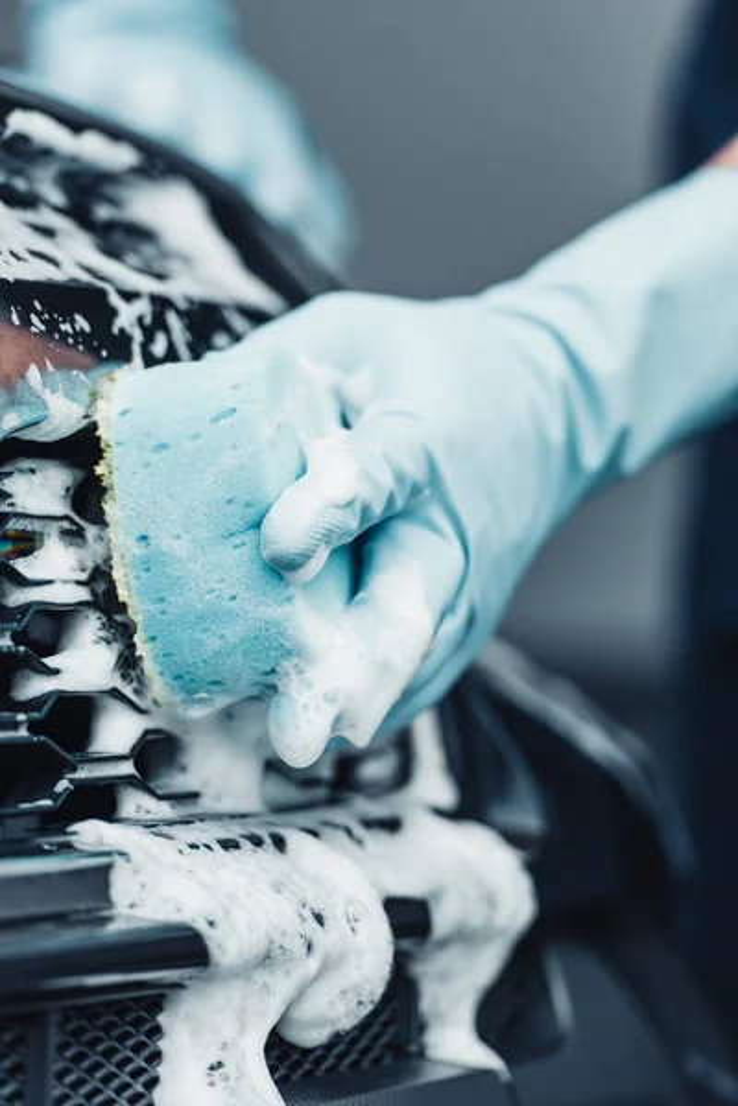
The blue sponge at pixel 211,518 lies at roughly 57 cm from the camera.
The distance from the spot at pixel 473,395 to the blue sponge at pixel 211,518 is 13 cm.
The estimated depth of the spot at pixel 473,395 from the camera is 67 cm.
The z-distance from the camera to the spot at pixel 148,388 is 58 cm.
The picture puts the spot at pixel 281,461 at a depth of 58 cm.
